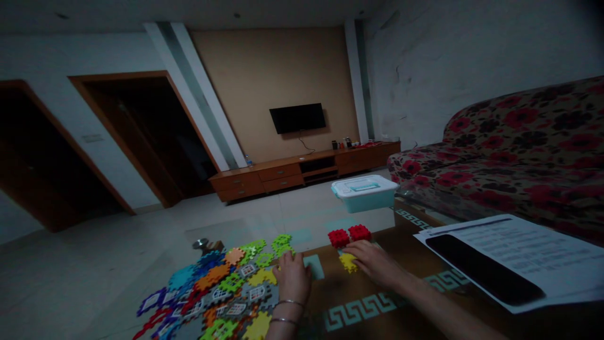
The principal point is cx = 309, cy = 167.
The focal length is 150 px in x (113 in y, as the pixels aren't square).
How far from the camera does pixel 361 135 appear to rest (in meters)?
2.54

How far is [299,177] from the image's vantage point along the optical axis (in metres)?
1.99

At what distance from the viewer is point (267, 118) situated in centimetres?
202.1

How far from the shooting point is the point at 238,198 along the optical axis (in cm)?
191.9

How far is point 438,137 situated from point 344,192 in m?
2.01

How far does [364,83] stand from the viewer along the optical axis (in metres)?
2.20

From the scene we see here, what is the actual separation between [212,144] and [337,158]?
167.1cm

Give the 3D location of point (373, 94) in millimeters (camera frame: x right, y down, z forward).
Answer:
(966, -1455, 2256)

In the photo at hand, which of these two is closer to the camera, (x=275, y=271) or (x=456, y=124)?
(x=275, y=271)

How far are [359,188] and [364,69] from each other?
2.50m

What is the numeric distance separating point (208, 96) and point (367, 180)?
211.3 cm

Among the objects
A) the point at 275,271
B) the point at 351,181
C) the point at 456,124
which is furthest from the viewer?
the point at 456,124

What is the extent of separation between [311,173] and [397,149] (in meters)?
1.49

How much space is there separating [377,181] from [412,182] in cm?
67.4

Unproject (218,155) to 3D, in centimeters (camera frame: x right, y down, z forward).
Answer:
(-124.6, -20.7, 203.5)

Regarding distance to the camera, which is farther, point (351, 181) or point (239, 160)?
point (239, 160)

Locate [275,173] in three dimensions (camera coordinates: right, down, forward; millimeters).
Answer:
(-431, 108, 1887)

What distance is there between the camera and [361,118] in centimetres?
247.6

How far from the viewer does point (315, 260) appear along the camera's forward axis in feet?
1.41

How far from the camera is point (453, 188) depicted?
34.08 inches

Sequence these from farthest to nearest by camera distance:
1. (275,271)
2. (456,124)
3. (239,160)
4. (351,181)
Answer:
1. (239,160)
2. (456,124)
3. (351,181)
4. (275,271)

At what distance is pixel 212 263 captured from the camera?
46.7 cm

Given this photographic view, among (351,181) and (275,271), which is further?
(351,181)
